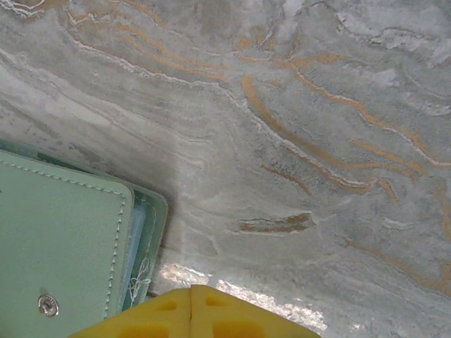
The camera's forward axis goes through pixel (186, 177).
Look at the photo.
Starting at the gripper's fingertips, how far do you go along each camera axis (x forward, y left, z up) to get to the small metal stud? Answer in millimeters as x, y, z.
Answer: [25, 51, -10]
